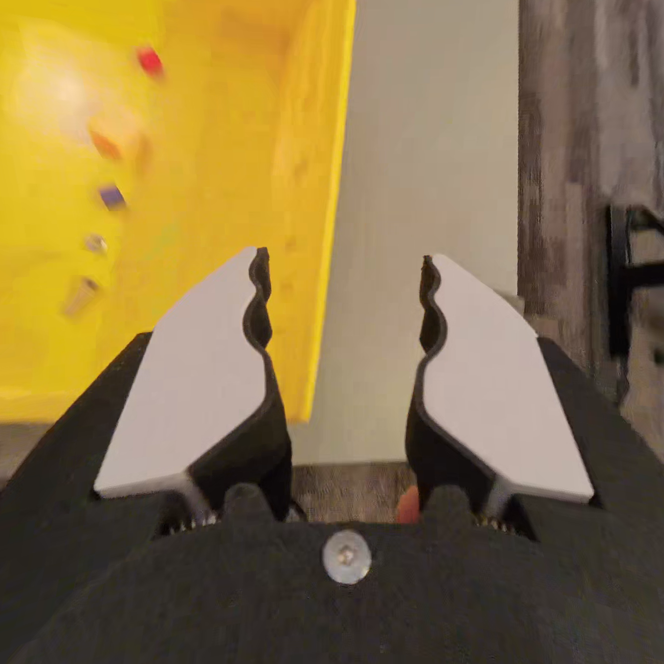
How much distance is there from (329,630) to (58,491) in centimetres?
4.5

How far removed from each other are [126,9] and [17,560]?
31.6 cm

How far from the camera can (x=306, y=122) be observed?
0.725ft

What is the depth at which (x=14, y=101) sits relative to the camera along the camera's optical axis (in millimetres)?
220

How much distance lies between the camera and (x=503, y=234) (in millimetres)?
346

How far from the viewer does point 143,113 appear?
0.795 ft

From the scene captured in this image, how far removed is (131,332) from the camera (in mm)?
242

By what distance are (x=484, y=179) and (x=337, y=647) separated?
36.8cm

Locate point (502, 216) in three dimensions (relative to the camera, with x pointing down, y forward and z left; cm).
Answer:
(-10.9, 34.6, -15.9)

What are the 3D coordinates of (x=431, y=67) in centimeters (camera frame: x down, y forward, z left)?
(-23.8, 32.2, -9.0)

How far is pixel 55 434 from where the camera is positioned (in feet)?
0.236

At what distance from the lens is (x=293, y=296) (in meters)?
0.204

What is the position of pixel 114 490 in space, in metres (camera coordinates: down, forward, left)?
(0.023, 0.065, 0.033)

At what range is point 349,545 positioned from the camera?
5.5cm

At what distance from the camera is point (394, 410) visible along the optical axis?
0.307 meters
